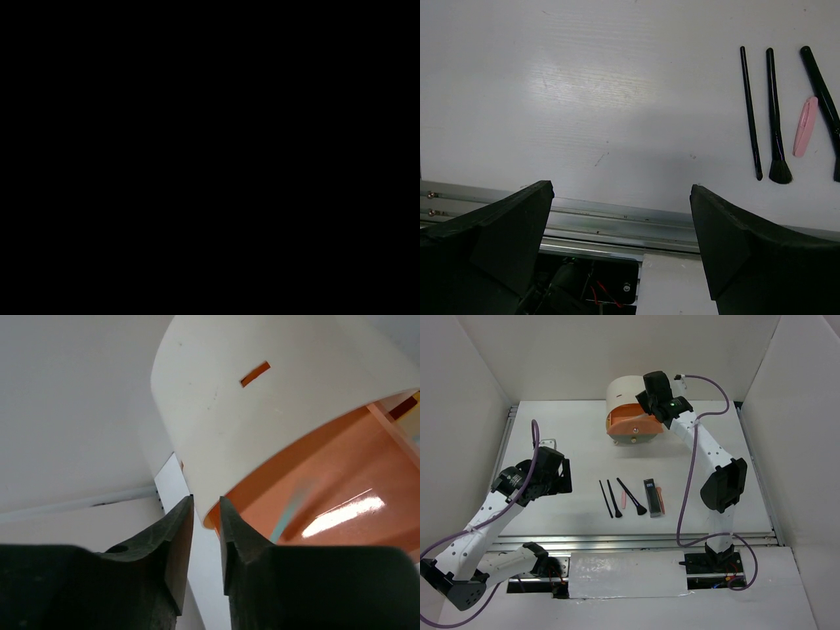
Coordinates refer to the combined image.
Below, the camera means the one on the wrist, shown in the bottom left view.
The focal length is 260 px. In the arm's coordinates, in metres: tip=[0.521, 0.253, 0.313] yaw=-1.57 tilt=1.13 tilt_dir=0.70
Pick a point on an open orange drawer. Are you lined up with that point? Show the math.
Open orange drawer: at (328, 479)
Going straight down, the gripper lands at: (311, 486)
Gap right in the picture ≈ 0.015 m
Gap up in the picture ≈ 0.007 m
Picture right, in the arm's axes = (cos(yaw), sin(yaw)) = (cos(-1.57), sin(-1.57)) = (0.001, -1.000)
Picture up, in the arm's axes = (-sin(yaw), cos(yaw)) = (1.000, 0.001)
Move = gap right * picture right + gap up * picture up = 0.015 * (0.001, -1.000) + 0.007 * (1.000, 0.001) = (0.007, -0.015) m
Target = tip + move = (0.521, 0.253) + (0.007, -0.015) = (0.528, 0.238) m
Length of the move = sqrt(0.007^2 + (-0.015)^2) = 0.017 m
Lined up (within 0.02 m)? 0.017 < 0.02, so yes
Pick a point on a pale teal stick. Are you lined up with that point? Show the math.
Pale teal stick: at (289, 510)
Going straight down, the gripper lands at: (311, 486)
Gap right in the picture ≈ -0.020 m
Gap up in the picture ≈ -0.025 m
Picture right, in the arm's axes = (cos(yaw), sin(yaw)) = (cos(-1.57), sin(-1.57)) = (0.001, -1.000)
Picture up, in the arm's axes = (-sin(yaw), cos(yaw)) = (1.000, 0.001)
Move = gap right * picture right + gap up * picture up = -0.020 * (0.001, -1.000) + (-0.025) * (1.000, 0.001) = (-0.025, 0.020) m
Target = tip + move = (0.521, 0.253) + (-0.025, 0.020) = (0.496, 0.273) m
Length of the move = sqrt((-0.025)^2 + 0.020^2) = 0.032 m
Lined up (within 0.02 m)? 0.032 >= 0.02, so no
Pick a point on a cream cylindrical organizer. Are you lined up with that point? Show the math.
Cream cylindrical organizer: at (262, 400)
Going straight down, the gripper lands at: (311, 486)
Gap right in the picture ≈ 0.003 m
Gap up in the picture ≈ 0.062 m
Picture right, in the arm's axes = (cos(yaw), sin(yaw)) = (cos(-1.57), sin(-1.57)) = (0.001, -1.000)
Picture up, in the arm's axes = (-sin(yaw), cos(yaw)) = (1.000, 0.001)
Move = gap right * picture right + gap up * picture up = 0.003 * (0.001, -1.000) + 0.062 * (1.000, 0.001) = (0.062, -0.003) m
Target = tip + move = (0.521, 0.253) + (0.062, -0.003) = (0.583, 0.250) m
Length of the move = sqrt(0.062^2 + (-0.003)^2) = 0.062 m
Lined up (within 0.02 m)? 0.062 >= 0.02, so no
